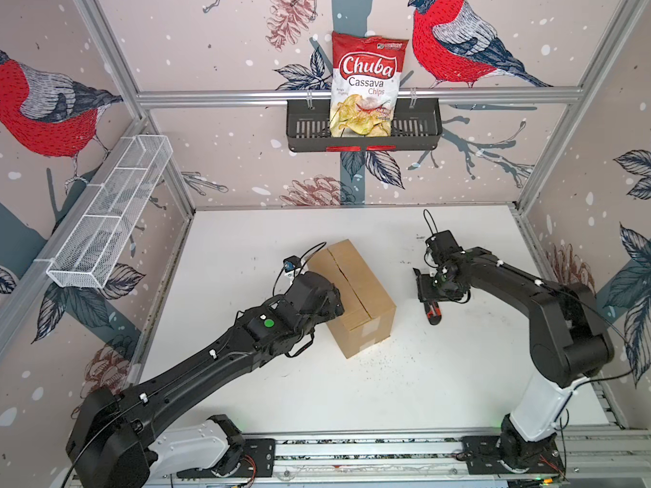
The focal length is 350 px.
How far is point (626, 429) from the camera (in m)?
0.827
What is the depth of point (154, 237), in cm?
118.3
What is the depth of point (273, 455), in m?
0.745
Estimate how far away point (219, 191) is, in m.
1.233
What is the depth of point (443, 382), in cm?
84.9
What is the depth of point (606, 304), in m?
0.888
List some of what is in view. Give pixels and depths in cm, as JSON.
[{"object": "aluminium base rail", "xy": [372, 458], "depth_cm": 75.6}, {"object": "Chuba cassava chips bag", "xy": [355, 113], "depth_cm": 89.0}]
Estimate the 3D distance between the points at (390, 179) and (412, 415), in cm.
73.1
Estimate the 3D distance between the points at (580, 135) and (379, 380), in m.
0.887
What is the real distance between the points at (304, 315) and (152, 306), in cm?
66.9
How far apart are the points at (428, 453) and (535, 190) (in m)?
0.912
